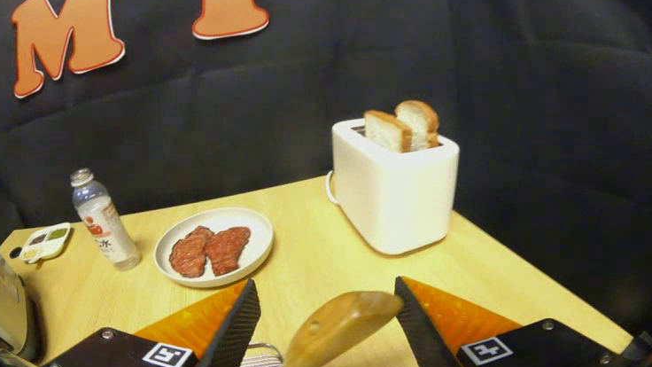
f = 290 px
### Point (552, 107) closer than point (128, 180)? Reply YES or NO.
YES

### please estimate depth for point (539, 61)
16 inches

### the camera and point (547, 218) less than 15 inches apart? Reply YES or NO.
NO

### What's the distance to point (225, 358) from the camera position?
3 inches

